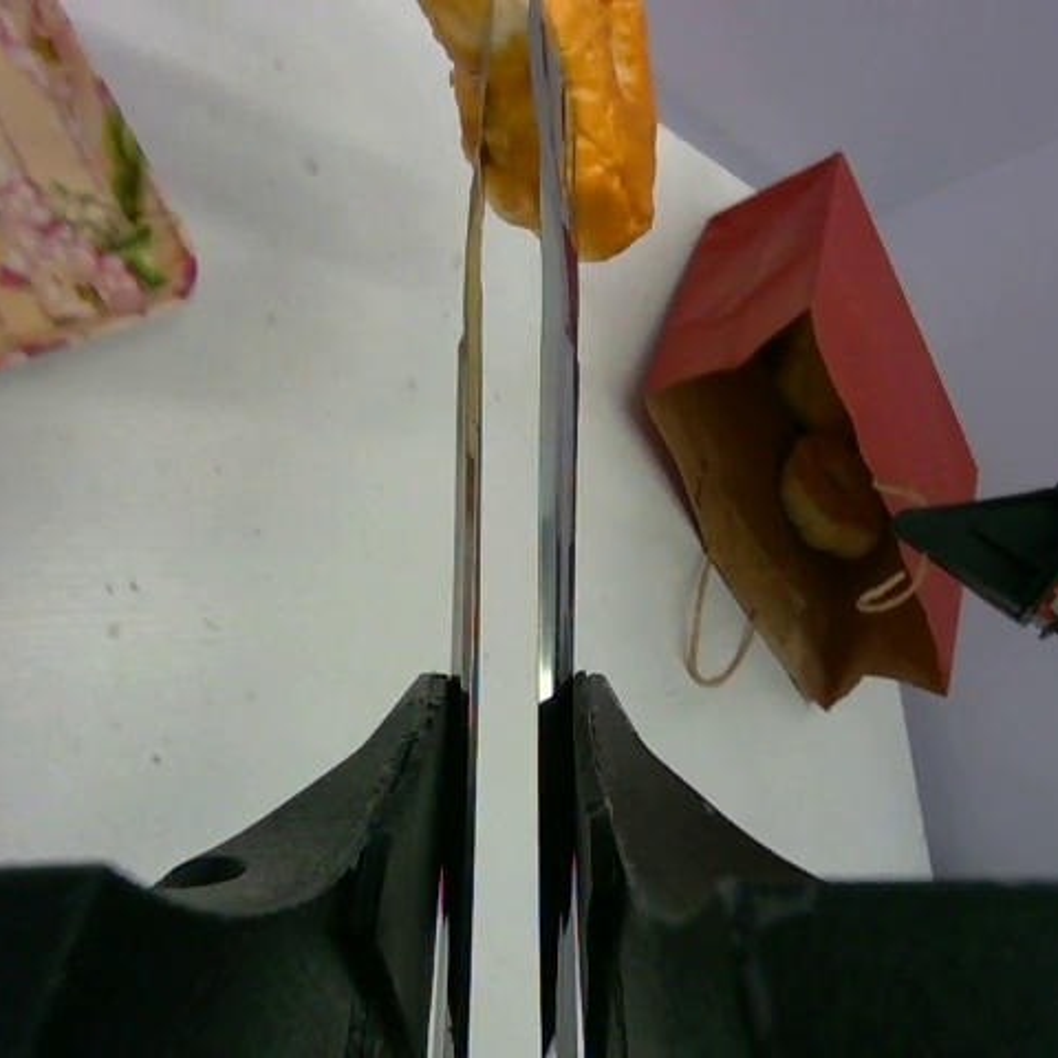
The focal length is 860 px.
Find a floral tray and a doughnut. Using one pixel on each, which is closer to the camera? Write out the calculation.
Floral tray: pixel (91, 247), depth ≈ 29.7 cm
Doughnut: pixel (832, 501), depth ≈ 67.3 cm
Comparison: 29.7 < 67.3
Closer to the camera: floral tray
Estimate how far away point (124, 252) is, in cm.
30.5
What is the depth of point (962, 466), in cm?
71.8
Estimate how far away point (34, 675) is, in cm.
26.2
